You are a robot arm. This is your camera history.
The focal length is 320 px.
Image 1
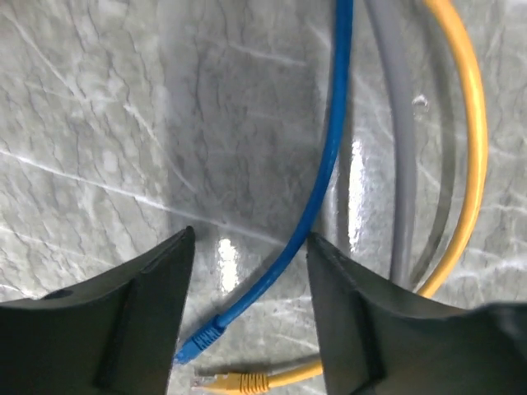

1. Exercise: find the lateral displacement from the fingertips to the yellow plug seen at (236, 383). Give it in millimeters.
7 mm left
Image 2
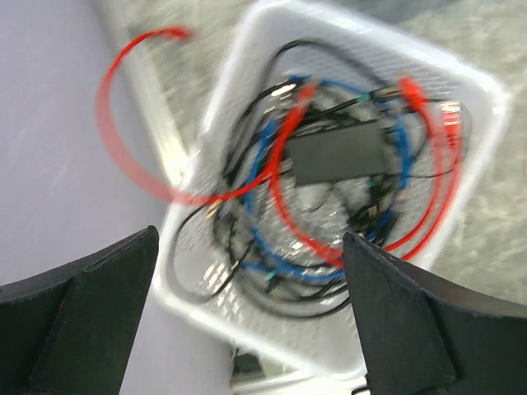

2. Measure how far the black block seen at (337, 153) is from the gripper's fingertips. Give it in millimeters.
227 mm
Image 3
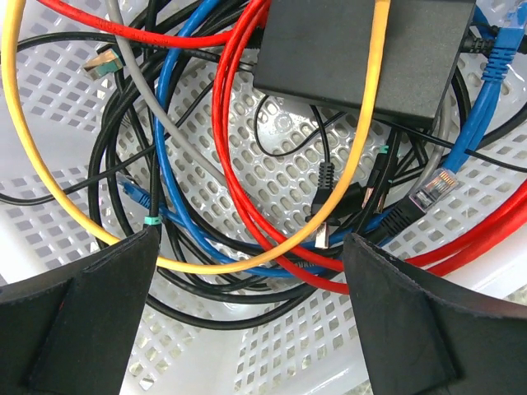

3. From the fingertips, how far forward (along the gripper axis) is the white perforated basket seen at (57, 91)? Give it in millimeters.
109 mm
